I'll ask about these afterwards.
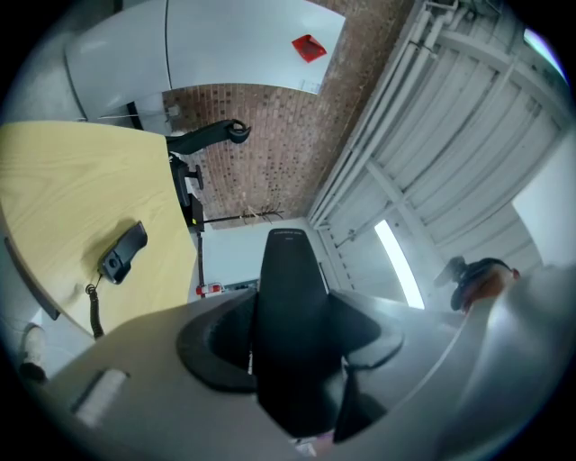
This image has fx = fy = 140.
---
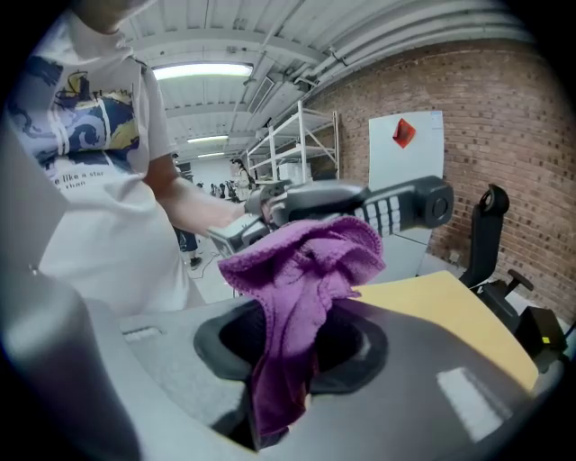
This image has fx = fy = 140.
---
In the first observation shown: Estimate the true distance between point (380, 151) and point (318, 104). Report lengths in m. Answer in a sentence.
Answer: The distance of point (380, 151) from point (318, 104) is about 1.07 m.
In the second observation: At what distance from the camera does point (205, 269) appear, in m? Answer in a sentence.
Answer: From the lens, point (205, 269) is about 1.65 m away.
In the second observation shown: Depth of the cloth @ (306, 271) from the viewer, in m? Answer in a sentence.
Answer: Relative to the camera, the cloth @ (306, 271) sits at a depth of 0.09 m.
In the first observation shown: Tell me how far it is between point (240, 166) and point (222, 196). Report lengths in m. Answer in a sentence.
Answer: Point (222, 196) lies at a distance from point (240, 166) of about 0.65 m.
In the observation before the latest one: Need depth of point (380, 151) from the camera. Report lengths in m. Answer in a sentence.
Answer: Along the camera's viewing axis, point (380, 151) is 1.54 m out.
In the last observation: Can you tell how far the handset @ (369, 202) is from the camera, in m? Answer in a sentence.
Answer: The z-distance from the camera to the handset @ (369, 202) is 0.11 m.
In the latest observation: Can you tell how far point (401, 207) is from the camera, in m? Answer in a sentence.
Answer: Along the camera's viewing axis, point (401, 207) is 0.10 m out.
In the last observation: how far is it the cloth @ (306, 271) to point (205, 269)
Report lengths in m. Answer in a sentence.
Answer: The distance separating the cloth @ (306, 271) and point (205, 269) is roughly 2.05 m.
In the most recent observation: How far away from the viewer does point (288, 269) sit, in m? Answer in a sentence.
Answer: Seen from the camera, point (288, 269) lies at a depth of 0.09 m.
